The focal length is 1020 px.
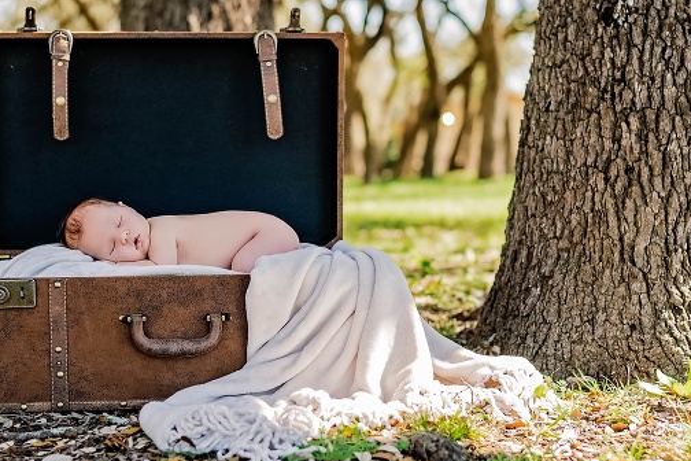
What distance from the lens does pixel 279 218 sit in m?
3.97

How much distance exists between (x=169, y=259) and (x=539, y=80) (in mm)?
1556

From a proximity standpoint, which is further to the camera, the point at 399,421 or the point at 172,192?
the point at 172,192

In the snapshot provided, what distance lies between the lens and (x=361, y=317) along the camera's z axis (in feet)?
11.3

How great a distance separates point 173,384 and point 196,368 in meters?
0.10

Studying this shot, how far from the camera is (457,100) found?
110ft

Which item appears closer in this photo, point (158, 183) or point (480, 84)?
point (158, 183)

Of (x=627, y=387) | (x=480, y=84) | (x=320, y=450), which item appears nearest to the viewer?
(x=320, y=450)

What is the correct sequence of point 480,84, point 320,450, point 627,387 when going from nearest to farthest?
point 320,450 < point 627,387 < point 480,84

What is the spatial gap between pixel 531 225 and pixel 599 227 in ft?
0.98

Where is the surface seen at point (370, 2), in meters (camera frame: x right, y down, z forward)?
(0.46, -4.18, 18.48)

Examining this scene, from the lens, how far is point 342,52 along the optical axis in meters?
3.89

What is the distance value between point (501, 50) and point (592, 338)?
12.2 m

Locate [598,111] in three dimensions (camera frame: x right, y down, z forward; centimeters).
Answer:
(92, -43, 369)

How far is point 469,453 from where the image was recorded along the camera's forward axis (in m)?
2.91

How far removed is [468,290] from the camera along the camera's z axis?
228 inches

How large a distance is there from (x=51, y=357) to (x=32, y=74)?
121cm

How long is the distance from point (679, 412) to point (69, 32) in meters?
2.55

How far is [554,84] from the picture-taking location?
12.5ft

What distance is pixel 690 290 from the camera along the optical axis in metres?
3.69

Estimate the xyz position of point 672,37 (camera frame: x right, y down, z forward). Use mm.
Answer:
(1155, -681, 3600)

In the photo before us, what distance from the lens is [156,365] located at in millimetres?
3415

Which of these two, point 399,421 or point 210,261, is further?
point 210,261
